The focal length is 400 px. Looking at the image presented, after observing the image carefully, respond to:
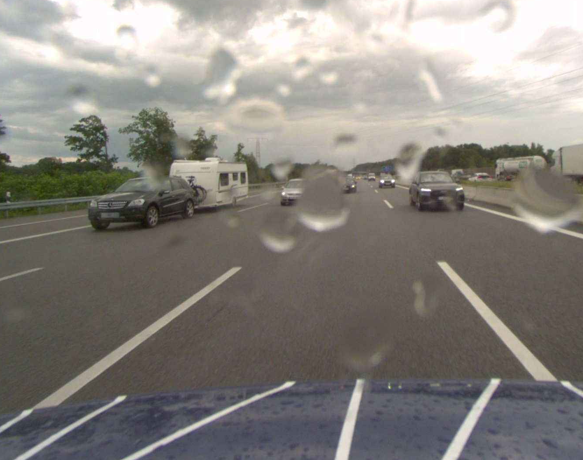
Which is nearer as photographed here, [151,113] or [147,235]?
[147,235]

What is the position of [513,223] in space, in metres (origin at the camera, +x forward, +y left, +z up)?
(11.46, -6.96, 0.15)

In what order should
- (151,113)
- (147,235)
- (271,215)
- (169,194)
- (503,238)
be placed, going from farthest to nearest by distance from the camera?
1. (151,113)
2. (271,215)
3. (169,194)
4. (147,235)
5. (503,238)

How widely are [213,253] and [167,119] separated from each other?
54304 mm

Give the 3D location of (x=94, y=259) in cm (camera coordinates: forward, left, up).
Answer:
(984, 417, -57)

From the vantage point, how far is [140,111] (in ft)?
218

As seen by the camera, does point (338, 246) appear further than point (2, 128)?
No

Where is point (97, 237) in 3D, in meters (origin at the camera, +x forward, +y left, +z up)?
(13.54, 5.70, -0.14)

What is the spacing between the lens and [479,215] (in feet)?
45.7

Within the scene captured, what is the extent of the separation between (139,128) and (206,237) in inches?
2460

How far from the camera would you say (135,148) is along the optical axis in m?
65.3

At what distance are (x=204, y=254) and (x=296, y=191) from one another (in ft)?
43.6

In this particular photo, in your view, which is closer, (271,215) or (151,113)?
(271,215)

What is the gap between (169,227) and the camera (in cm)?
1528

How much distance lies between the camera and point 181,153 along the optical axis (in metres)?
59.9

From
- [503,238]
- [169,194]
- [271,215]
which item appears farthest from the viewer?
[271,215]

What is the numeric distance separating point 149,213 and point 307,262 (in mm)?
8102

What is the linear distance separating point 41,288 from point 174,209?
8.75 meters

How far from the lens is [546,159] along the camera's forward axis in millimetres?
49852

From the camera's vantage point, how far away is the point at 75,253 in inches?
425

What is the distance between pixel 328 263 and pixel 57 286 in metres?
4.52

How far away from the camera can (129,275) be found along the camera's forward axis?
25.9 feet

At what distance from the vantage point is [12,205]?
23399 mm
